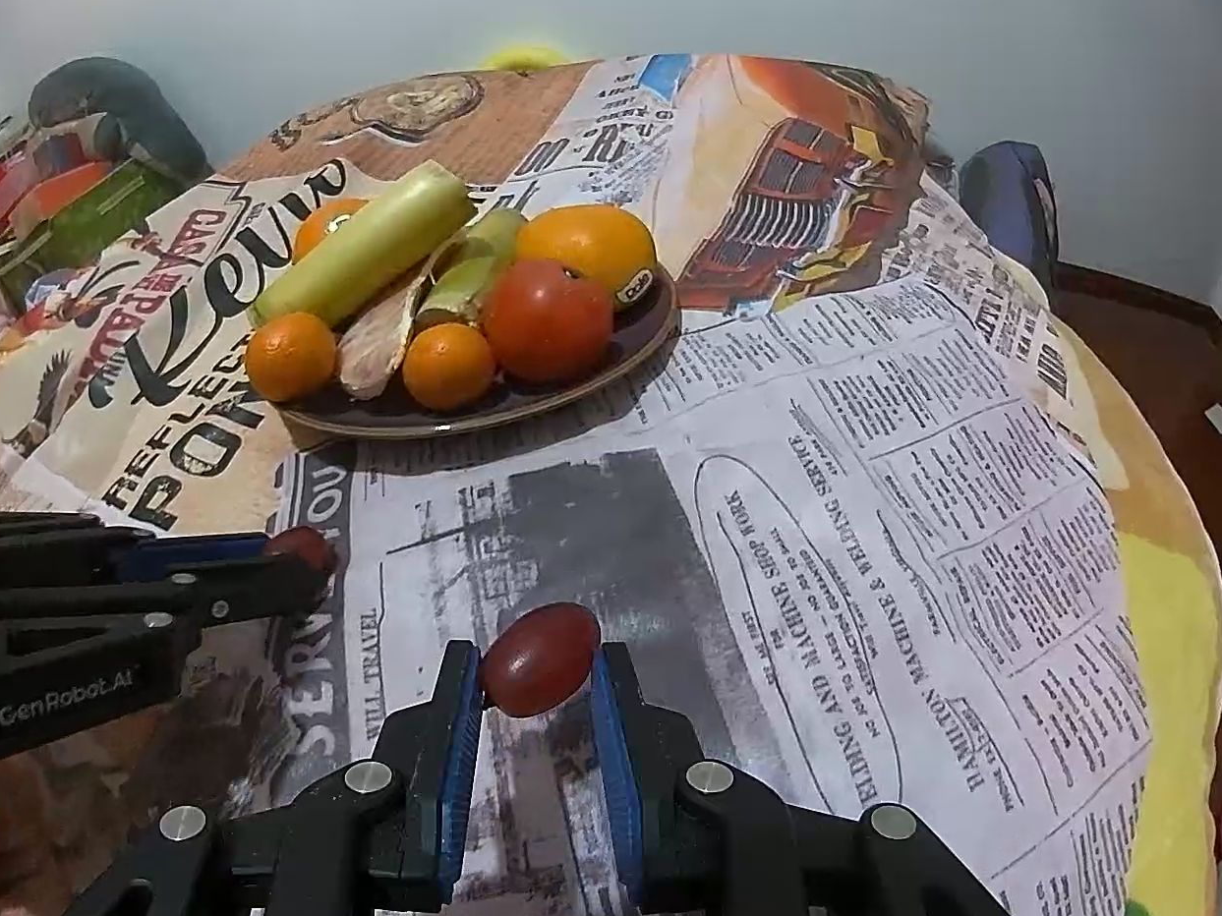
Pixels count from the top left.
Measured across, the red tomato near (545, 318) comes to 49 mm.
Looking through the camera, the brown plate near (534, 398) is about 222 mm away.
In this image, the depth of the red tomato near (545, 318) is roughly 207 mm.
